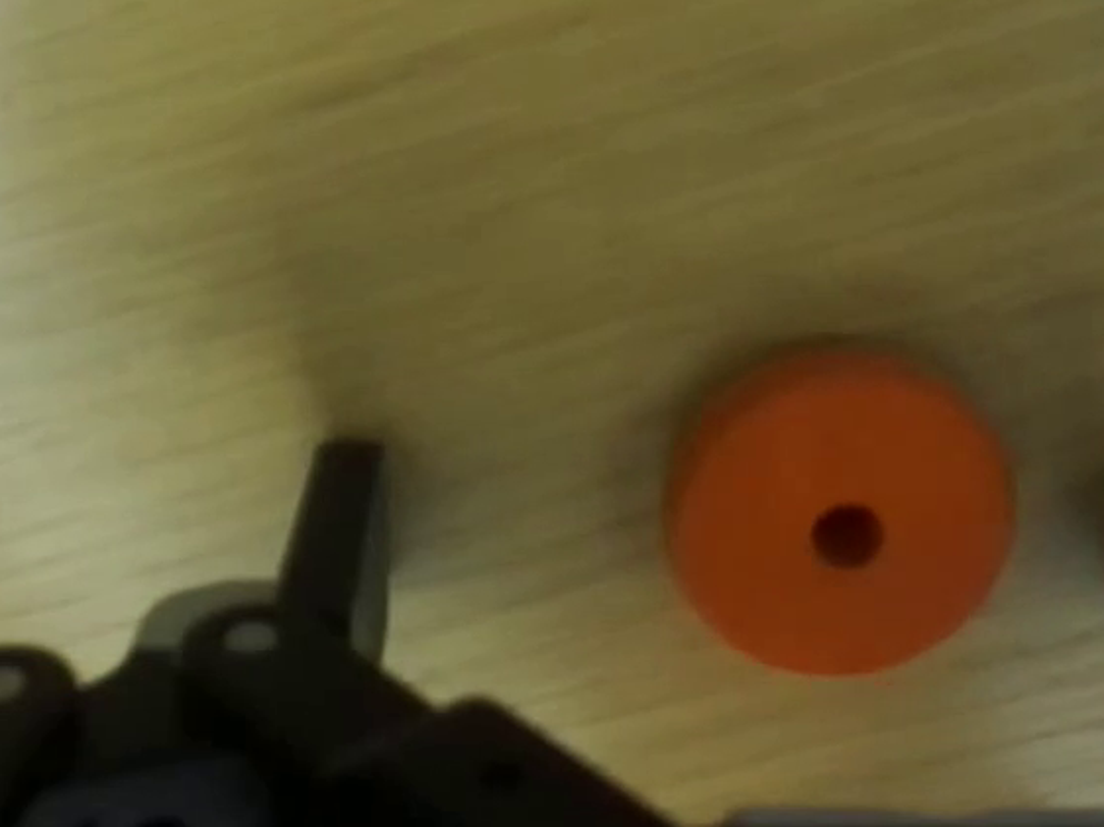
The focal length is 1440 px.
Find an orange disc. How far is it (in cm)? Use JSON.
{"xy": [841, 478], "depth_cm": 14.8}
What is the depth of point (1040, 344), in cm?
15.4
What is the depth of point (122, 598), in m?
0.17
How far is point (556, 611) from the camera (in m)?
0.17
